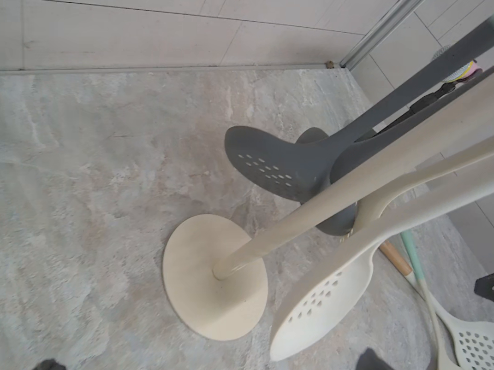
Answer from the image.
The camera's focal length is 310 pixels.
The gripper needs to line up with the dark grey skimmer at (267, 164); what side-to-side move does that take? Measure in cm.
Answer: Right: 4.1cm
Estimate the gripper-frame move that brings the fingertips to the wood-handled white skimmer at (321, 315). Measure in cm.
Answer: Right: 9.1cm; down: 11.7cm; forward: 12.8cm
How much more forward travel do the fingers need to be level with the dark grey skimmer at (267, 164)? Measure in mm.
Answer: Around 163mm
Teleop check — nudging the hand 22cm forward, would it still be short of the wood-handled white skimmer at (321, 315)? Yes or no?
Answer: No
